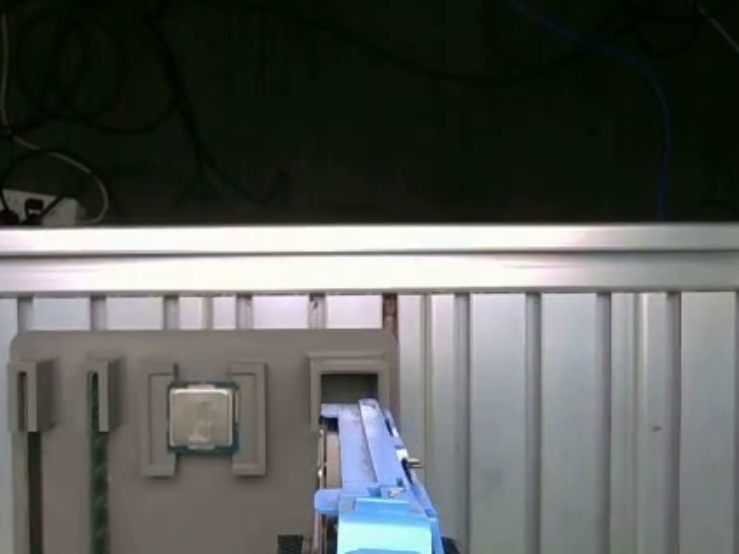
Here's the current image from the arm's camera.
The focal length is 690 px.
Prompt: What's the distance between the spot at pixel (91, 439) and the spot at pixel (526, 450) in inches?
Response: 9.2

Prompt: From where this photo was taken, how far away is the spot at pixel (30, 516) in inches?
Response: 13.5

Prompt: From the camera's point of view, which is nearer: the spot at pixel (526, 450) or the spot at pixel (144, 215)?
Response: spot at pixel (526, 450)

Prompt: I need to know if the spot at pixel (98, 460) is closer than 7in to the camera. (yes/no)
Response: No.

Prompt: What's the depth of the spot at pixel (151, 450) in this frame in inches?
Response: 13.9

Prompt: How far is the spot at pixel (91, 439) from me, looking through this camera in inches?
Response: 13.4

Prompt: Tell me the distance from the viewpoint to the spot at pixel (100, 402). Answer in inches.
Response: 13.3

